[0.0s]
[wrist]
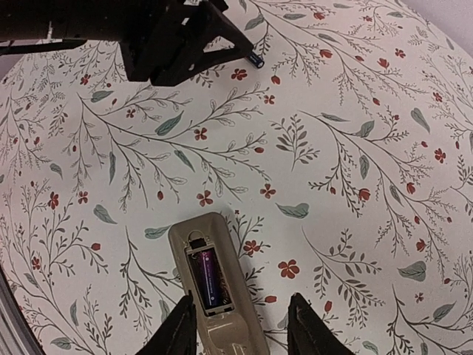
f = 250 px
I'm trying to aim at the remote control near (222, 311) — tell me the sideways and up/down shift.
Left 0.5 inches, down 3.0 inches.

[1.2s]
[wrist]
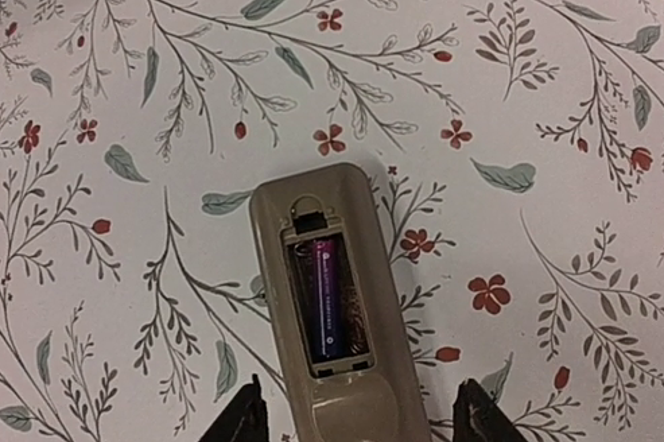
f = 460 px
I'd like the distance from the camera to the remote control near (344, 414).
5.7 inches.

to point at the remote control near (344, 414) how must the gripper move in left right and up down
Left 0.2 inches, down 2.1 inches.

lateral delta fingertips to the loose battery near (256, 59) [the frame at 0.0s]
Right 0.8 inches.

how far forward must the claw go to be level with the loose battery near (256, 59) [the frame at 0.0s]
8.4 inches.

